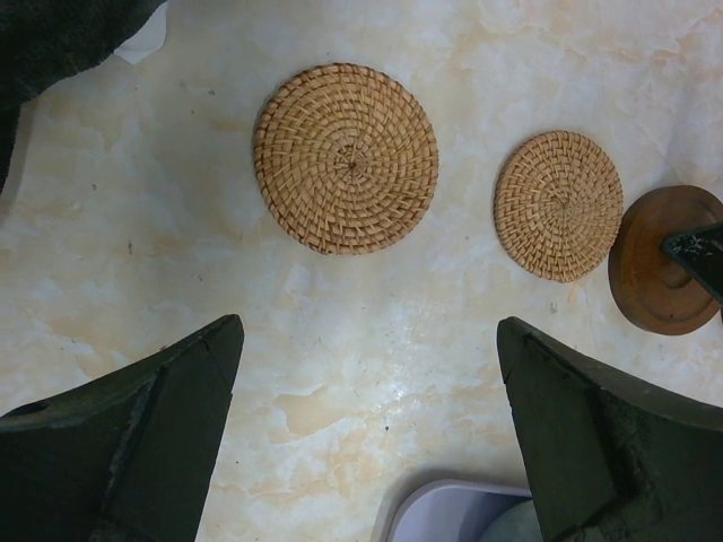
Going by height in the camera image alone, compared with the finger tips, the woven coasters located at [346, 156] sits higher.
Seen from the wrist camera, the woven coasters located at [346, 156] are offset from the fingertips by 1.4 cm to the left.
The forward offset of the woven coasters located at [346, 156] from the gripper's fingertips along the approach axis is 12.8 cm.
